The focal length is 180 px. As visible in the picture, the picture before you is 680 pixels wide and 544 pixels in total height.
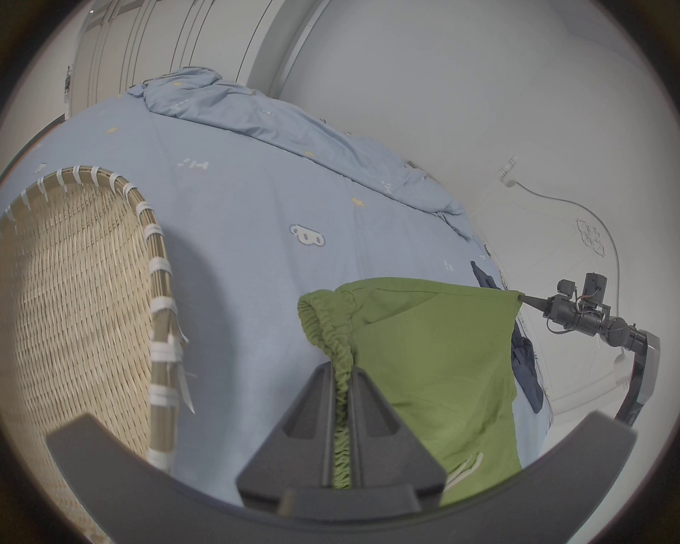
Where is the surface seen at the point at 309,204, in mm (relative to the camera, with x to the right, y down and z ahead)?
(-52, -112, 294)

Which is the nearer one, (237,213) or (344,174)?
(237,213)

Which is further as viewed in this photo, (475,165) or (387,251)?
(475,165)

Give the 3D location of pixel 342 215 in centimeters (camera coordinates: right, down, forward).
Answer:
(0.3, -10.3, 32.5)

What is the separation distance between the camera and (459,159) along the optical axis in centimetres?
132.6

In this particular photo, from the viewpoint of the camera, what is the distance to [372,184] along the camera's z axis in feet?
1.583

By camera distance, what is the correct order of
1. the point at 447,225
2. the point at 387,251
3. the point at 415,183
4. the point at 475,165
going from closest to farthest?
the point at 387,251 → the point at 415,183 → the point at 447,225 → the point at 475,165

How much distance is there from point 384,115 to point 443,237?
112.8 centimetres

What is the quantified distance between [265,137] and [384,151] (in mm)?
471

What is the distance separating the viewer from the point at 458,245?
644 millimetres

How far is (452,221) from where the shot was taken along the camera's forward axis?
73.4cm

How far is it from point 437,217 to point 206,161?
78.1cm

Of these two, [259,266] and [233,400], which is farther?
[259,266]

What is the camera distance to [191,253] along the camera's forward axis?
154mm

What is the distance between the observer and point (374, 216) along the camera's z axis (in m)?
0.391

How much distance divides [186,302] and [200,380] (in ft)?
0.222

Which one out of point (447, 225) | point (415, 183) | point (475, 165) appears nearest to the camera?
point (415, 183)

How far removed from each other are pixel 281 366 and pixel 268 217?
184 mm

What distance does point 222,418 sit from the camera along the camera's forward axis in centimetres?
9.8

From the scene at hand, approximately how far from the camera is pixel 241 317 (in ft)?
0.495

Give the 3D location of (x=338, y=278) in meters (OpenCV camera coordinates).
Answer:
(-0.003, 0.008, 0.235)

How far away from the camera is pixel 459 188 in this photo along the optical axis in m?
1.286

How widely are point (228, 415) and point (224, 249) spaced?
0.518ft
